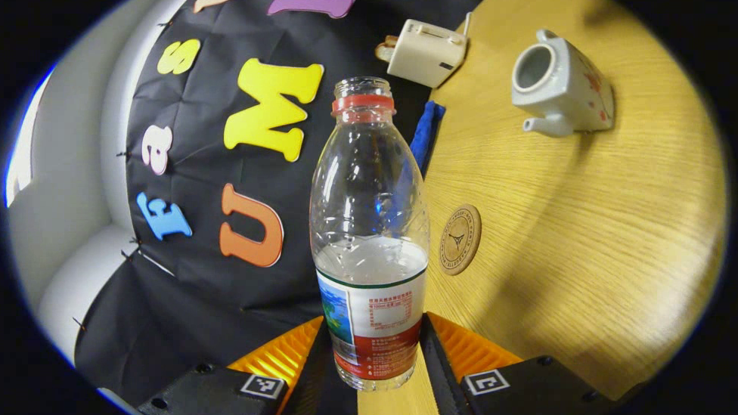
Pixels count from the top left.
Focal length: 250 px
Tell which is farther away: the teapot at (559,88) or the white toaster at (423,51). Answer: The white toaster.
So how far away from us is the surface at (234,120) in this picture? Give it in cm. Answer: 62.3 centimetres.
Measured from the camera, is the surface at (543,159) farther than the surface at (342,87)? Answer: Yes.
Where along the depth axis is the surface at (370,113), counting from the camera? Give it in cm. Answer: 9.9 centimetres.
